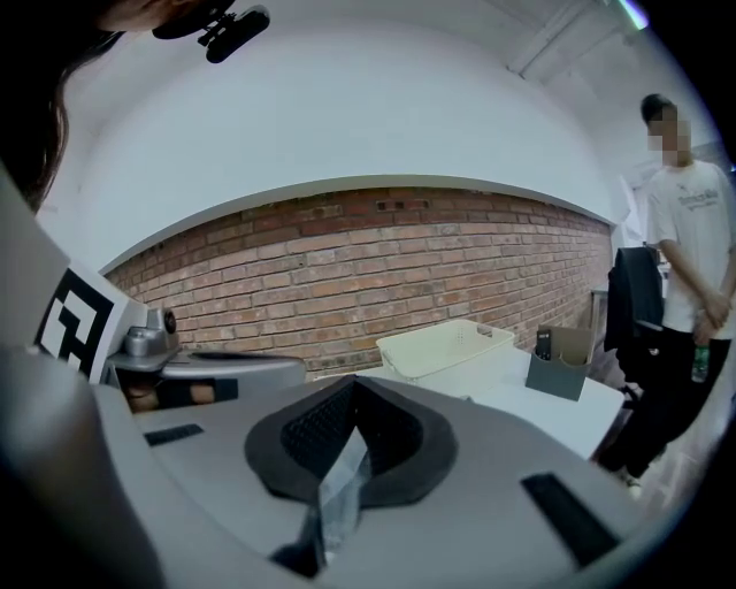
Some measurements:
Query: In terms of distance to the camera, which is greater: pixel x=350, y=186 or pixel x=313, y=303?
Result: Pixel x=313, y=303
Query: Where along the depth axis is pixel x=493, y=246, counting from the camera in centimetres?
Result: About 68.8 centimeters
Query: In this picture, how far from the camera is pixel x=361, y=226 in centimetres?
Result: About 62.4 centimeters
Query: Tell me how far into the scene pixel x=452, y=301 sits, measured from the camera. Measure in centimetres.
Result: About 68.1 centimeters
Query: Find the distance between pixel x=378, y=357 and the camera. Measure in centimetres.
Result: About 66.6 centimeters
